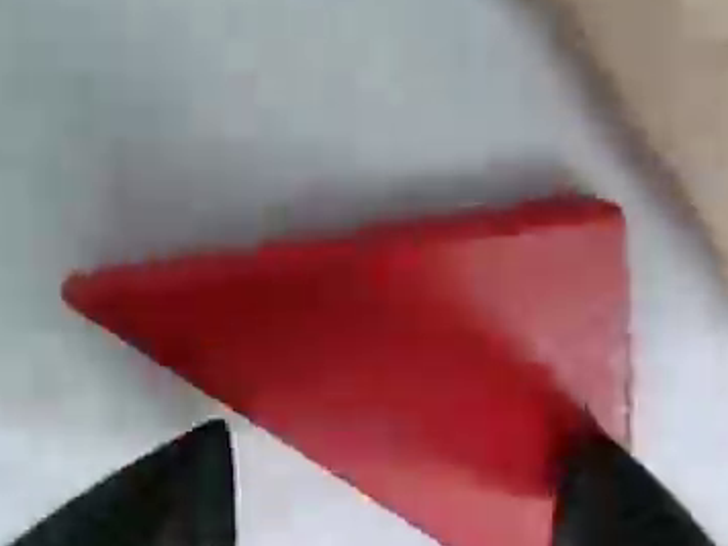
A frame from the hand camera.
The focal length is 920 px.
Seen from the camera, the red triangle located at column 422, row 352 lies at a depth of 12.0 cm.
The camera sees point column 9, row 424 at a depth of 12.1 cm.
In camera coordinates, point column 256, row 297 has a depth of 11.5 cm.
Point column 493, row 129 sits 11.3 cm from the camera.
The Euclidean distance from the red triangle located at column 422, row 352 to point column 246, row 373 measures 2.3 cm.
